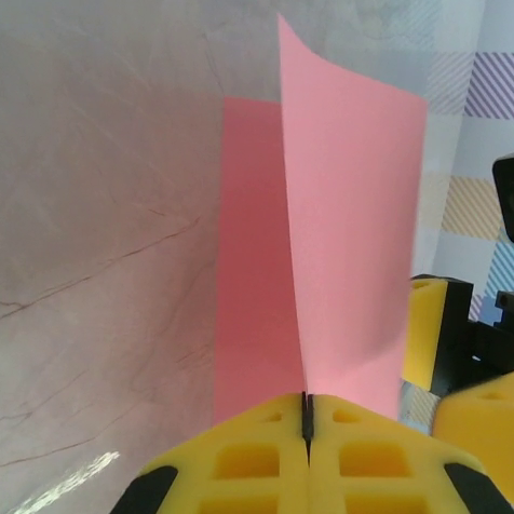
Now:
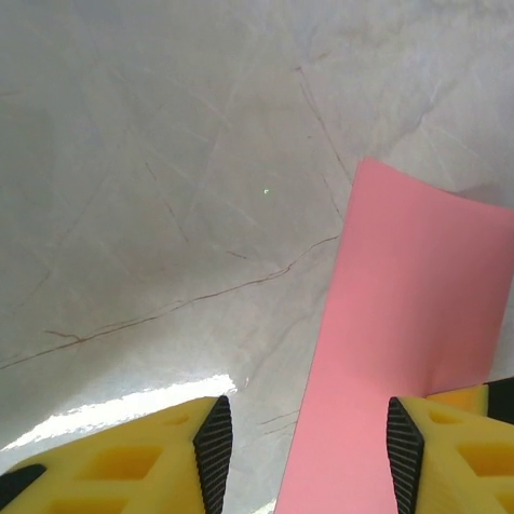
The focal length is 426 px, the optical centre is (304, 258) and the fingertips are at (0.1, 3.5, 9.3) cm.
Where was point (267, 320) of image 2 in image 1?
[181, 269]
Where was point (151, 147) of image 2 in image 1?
[82, 109]
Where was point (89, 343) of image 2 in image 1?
[30, 309]
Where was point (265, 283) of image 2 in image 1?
[178, 236]
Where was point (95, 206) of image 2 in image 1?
[31, 170]
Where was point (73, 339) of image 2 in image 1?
[16, 307]
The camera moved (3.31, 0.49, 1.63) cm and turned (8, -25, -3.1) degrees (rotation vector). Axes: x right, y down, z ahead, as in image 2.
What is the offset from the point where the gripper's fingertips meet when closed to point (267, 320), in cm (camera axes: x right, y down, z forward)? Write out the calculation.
In image 1: (181, 269)
Lens distortion: small
Corrected for the turn = (181, 269) rotated by (-8, 25, 3.1) degrees = (368, 327)
Disparity in x = 368 - 267 = 101 px
Pixels from centre = 368 - 304 = 64 px
Depth = (focal length × move right - pixels from centre × move ahead) / disparity = (426 × 3.31 - 64 × 1.63) / 101 = (1410.06 - 104.32) / 101 = 1305.74 / 101 = 12.9 cm
Right of the camera = (x - centre x) × depth / focal length = (267 - 304) × 12.9 / 426 = -1.1 cm
Down from the camera = (y - centre y) × depth / focal length = (320 - 258) × 12.9 / 426 = 1.9 cm
From the fingertips = (right, down, depth) - fingertips = (-1.1, 1.9, 12.9) - (0.1, 3.5, 9.3) = (-1.2, -1.6, 3.6) cm
Between the fingers? no
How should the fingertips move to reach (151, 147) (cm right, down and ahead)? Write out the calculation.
In image 1: (82, 109)
Lens distortion: small
Corrected for the turn = (82, 109) rotated by (-8, 25, 3.1) degrees = (295, 181)
Disparity in x = 295 - 151 = 144 px
Pixels from centre = 295 - 304 = -9 px
Depth = (focal length × move right - pixels from centre × move ahead) / disparity = (426 × 3.31 - (-9) × 1.63) / 144 = (1410.06 - (-14.67)) / 144 = 1424.73 / 144 = 9.9 cm
Right of the camera = (x - centre x) × depth / focal length = (151 - 304) × 9.9 / 426 = -3.6 cm
Down from the camera = (y - centre y) × depth / focal length = (147 - 258) × 9.9 / 426 = -2.6 cm
From the fingertips = (right, down, depth) - fingertips = (-3.6, -2.6, 9.9) - (0.1, 3.5, 9.3) = (-3.7, -6.1, 0.6) cm
Between the fingers? no
